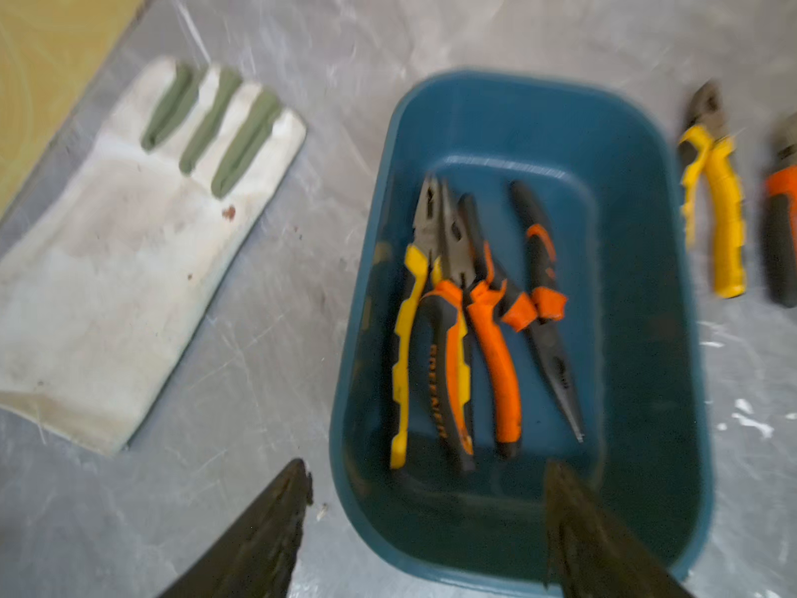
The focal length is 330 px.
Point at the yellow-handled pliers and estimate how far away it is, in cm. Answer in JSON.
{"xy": [706, 146], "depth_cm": 25.6}
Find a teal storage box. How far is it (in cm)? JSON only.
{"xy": [484, 129], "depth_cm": 23.0}
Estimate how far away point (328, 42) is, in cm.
29.4
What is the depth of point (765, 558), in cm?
18.9
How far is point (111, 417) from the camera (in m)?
0.192
